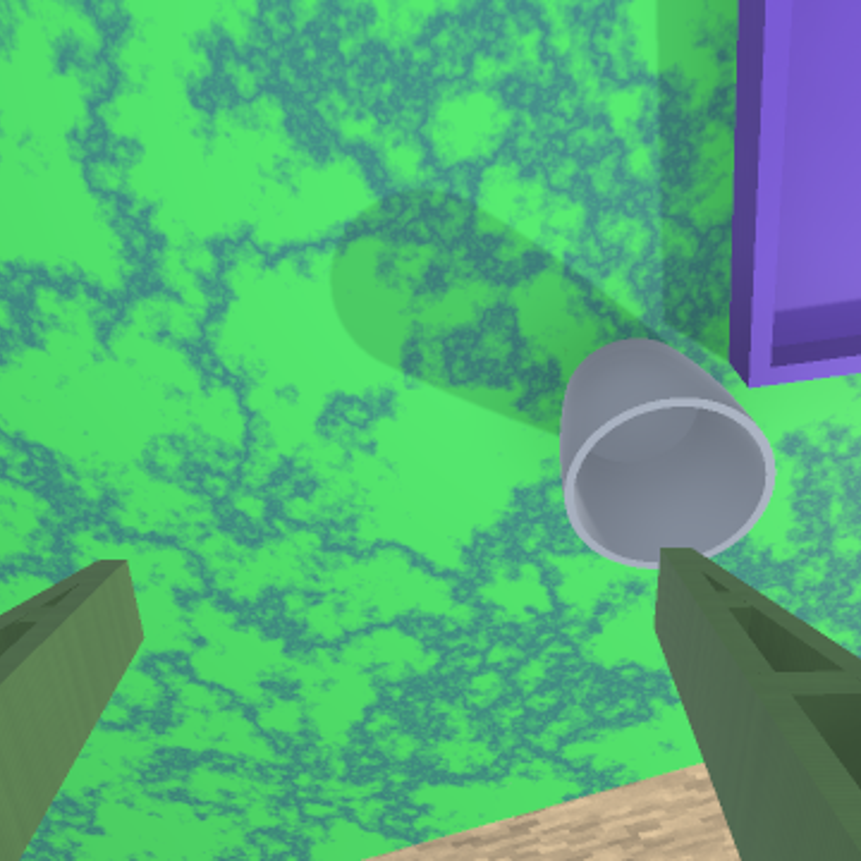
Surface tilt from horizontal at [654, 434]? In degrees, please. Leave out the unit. 0
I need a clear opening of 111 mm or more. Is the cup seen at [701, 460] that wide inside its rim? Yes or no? No
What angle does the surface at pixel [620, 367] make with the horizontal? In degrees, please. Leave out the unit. 83
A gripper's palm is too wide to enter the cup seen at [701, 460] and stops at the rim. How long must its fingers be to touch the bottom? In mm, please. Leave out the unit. 56
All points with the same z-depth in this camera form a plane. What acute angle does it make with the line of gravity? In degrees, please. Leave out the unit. 60
